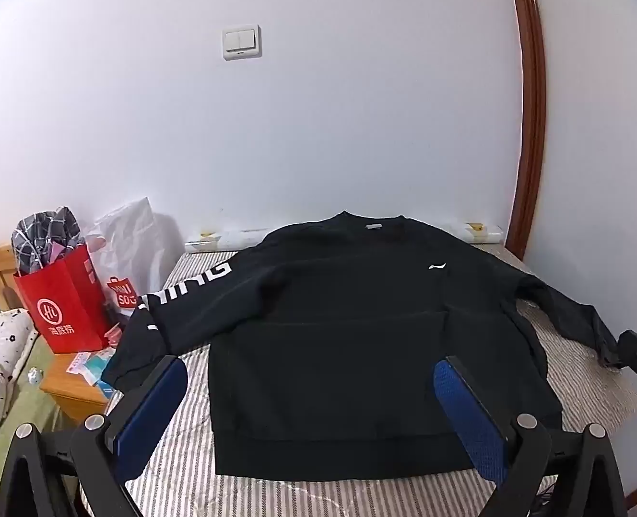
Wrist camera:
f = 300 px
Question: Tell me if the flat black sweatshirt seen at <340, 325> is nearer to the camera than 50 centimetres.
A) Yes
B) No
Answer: A

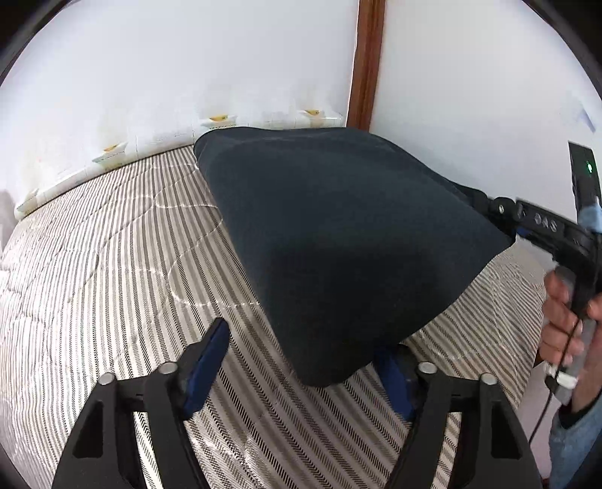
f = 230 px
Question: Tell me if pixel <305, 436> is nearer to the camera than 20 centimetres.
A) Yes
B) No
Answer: A

